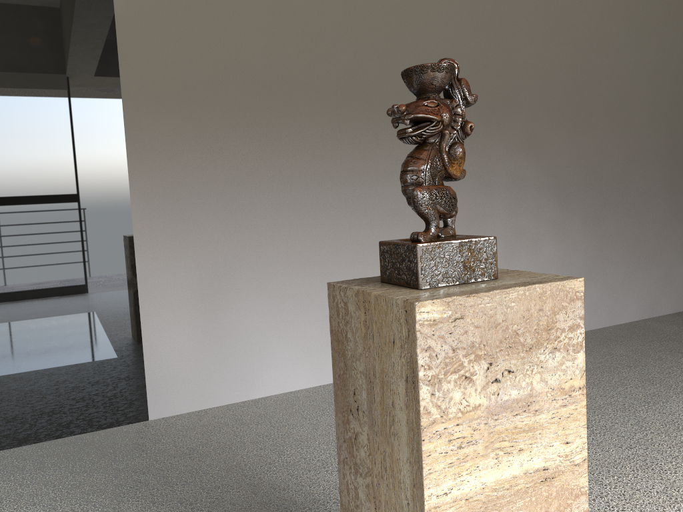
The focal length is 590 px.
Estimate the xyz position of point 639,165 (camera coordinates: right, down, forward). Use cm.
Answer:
(183, -52, 363)

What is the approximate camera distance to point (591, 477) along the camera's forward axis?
173 centimetres

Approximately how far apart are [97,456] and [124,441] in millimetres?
135

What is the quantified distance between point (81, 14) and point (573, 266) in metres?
2.79

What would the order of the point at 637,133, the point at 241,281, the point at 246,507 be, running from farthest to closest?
the point at 637,133 > the point at 241,281 > the point at 246,507

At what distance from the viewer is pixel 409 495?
2.87 feet

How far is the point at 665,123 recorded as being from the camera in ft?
12.2

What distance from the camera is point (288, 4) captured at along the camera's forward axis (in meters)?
2.58

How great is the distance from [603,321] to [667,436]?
1.67 meters

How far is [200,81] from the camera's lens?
2.43m

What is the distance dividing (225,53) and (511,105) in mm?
1558

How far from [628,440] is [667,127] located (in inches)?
98.8

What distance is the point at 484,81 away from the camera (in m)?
3.07

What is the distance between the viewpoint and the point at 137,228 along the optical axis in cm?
234

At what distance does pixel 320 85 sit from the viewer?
2.66m

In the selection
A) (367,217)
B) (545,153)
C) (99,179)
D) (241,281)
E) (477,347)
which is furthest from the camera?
(545,153)

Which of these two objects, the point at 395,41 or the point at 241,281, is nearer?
the point at 241,281

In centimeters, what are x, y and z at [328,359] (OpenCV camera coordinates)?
(-6, 51, 275)

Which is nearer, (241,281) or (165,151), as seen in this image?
(165,151)

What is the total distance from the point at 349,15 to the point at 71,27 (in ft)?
3.89

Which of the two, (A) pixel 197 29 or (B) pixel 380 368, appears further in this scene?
(A) pixel 197 29

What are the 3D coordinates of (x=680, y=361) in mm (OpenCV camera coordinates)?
(1606, 525, 2801)

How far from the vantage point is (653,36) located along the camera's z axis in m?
3.63
